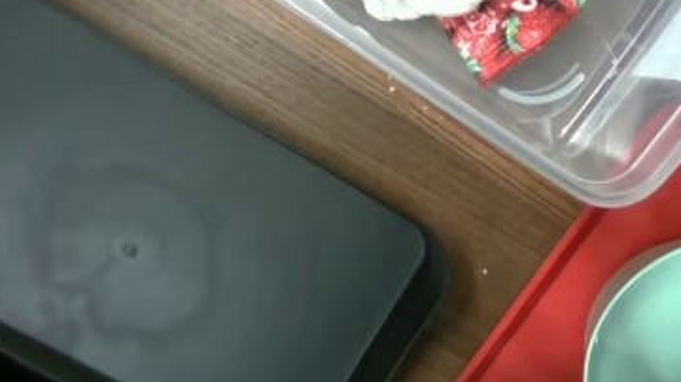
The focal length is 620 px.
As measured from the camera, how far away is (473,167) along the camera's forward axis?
28.7 centimetres

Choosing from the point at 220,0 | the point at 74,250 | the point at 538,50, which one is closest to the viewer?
the point at 538,50

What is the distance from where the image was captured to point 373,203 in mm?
294

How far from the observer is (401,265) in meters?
0.297

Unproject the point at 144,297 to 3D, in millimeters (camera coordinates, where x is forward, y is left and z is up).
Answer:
(319, 95, -53)

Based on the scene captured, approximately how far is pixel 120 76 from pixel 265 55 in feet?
0.220

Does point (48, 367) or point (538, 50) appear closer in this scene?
point (538, 50)

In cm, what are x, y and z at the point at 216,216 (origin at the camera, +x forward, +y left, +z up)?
(30.7, 5.7, -1.3)

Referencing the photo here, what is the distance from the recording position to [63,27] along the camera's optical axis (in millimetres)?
304

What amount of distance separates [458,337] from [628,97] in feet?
0.459

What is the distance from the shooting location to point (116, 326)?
0.323m

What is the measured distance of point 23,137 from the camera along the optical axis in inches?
12.42

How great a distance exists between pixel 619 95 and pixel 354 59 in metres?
0.121

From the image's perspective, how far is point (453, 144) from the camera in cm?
28.7

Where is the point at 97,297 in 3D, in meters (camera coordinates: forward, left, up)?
(0.322, 0.118, -0.054)

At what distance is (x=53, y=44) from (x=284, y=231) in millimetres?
132

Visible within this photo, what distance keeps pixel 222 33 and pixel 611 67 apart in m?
0.177

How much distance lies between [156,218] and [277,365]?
9.3 centimetres

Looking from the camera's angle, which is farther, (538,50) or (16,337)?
(16,337)

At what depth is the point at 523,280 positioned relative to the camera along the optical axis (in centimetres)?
29.1

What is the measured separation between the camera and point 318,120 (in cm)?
29.5

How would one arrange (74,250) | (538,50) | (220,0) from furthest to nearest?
1. (74,250)
2. (220,0)
3. (538,50)

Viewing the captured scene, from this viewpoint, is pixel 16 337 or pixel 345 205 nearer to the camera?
pixel 345 205
